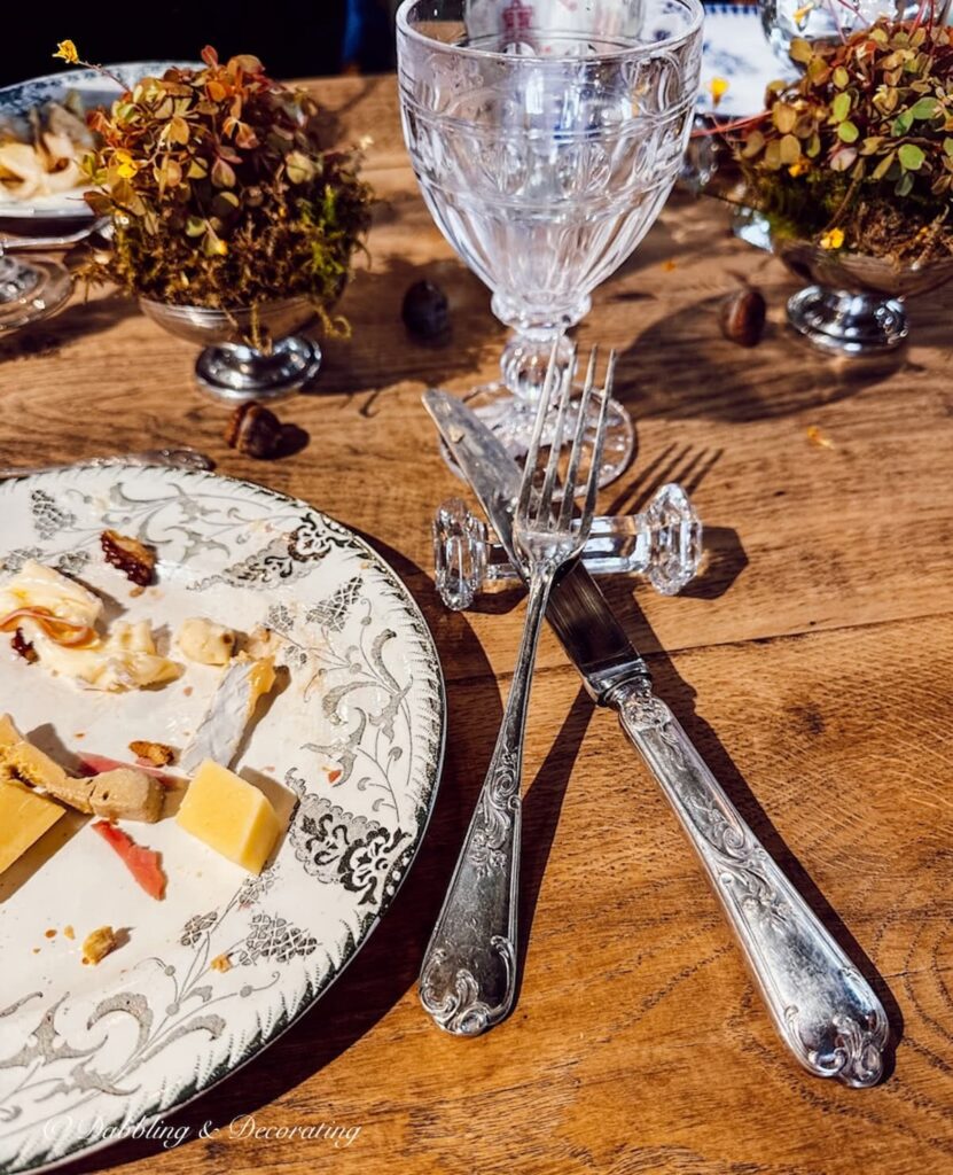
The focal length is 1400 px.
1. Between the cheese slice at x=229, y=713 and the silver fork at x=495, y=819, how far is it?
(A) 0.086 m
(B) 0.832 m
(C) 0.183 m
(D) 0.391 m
A
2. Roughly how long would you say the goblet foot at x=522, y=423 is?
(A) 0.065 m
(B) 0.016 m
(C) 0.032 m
A
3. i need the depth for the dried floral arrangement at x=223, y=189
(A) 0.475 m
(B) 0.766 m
A
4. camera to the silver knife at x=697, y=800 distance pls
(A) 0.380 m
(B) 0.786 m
A
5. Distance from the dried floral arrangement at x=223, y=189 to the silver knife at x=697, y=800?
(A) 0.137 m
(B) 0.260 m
B
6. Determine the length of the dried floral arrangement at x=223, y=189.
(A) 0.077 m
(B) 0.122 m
B
